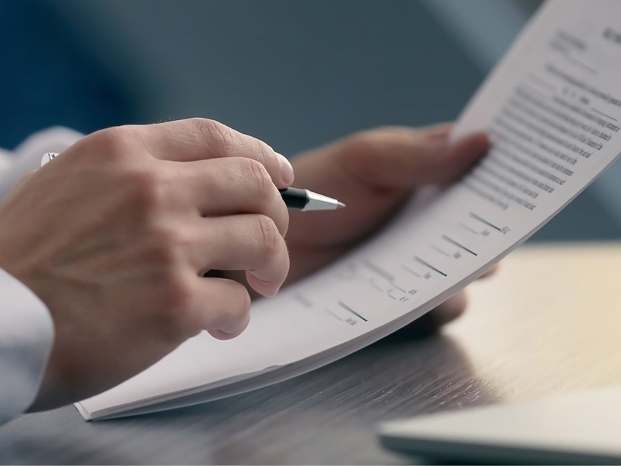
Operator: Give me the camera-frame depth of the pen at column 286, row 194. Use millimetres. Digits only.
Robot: 667
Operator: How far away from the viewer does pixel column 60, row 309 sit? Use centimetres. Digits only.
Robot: 58.2
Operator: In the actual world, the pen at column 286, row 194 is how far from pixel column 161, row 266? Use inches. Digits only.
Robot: 3.9
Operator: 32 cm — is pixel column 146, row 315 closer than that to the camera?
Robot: no
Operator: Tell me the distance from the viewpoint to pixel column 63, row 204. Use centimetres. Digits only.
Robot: 61.2
